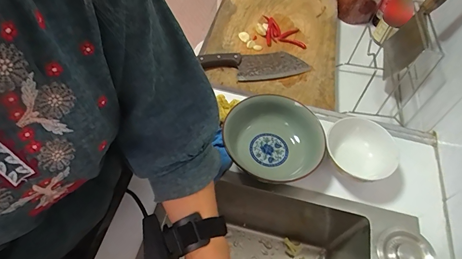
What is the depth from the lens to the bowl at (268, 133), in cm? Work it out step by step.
Edges: (222, 139), (326, 139)
True size across the line of sight ~ 17.1 cm
Apparent size = 326 - 222 = 104 px
Focal length ~ 310 px
Distance from the camera = focal length * true size / apparent size = 310 * 17.1 / 104 = 51.0 cm
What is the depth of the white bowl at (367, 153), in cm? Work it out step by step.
Edges: (327, 149), (398, 149)
True size across the line of sight ~ 11.6 cm
Apparent size = 398 - 327 = 71 px
Distance from the camera = focal length * true size / apparent size = 310 * 11.6 / 71 = 50.6 cm
